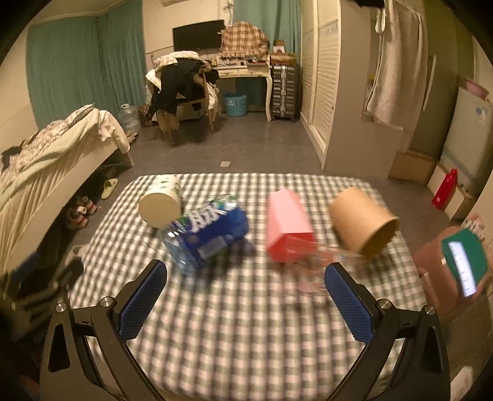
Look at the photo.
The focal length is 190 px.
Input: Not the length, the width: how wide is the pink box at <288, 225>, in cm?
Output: around 5.9 cm
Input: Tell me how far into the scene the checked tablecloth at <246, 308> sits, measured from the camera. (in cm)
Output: around 20.7 cm
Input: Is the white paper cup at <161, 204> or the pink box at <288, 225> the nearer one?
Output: the pink box
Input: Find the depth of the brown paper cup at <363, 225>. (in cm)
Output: around 20.7 cm
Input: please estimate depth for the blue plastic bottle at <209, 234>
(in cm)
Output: around 22.2 cm
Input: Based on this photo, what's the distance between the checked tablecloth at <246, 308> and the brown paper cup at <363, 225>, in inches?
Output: around 7.0 in
